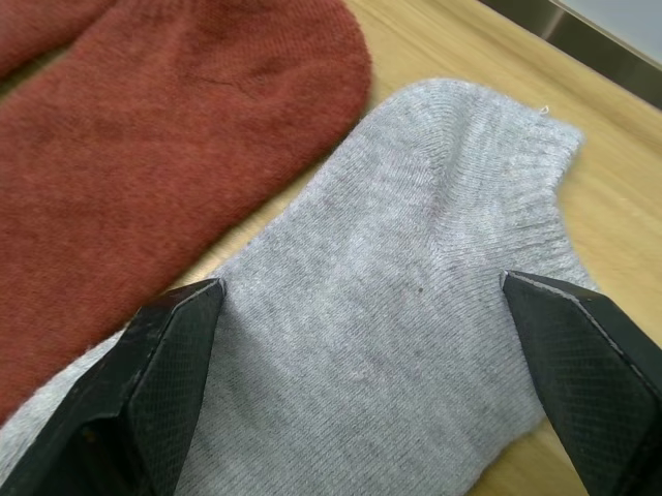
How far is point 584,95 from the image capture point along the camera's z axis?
0.13 meters

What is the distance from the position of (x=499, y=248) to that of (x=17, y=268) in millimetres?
124

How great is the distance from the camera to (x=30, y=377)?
93 millimetres

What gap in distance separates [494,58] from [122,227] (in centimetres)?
12.6

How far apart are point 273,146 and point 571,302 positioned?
86mm

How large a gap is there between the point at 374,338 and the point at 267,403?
28mm

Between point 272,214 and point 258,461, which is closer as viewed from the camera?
point 258,461

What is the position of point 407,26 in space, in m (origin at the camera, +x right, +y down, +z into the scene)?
(0.026, -0.073, 0.136)

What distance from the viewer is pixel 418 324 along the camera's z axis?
0.317ft

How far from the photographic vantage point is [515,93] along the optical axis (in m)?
0.13

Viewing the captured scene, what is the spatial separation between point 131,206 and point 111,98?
0.135ft

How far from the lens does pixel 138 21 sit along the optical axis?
0.462ft

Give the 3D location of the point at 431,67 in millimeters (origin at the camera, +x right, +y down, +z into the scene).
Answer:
(32, -56, 129)

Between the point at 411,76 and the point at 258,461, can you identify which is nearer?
the point at 258,461

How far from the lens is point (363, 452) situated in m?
0.09

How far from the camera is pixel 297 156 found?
4.66 inches

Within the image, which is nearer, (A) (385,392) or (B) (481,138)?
(A) (385,392)

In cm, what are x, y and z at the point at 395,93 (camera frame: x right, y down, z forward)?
(2.0, -4.6, 12.3)

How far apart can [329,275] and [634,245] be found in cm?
8.3

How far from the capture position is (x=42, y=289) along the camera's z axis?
0.10 metres

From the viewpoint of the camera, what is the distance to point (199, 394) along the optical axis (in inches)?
3.15
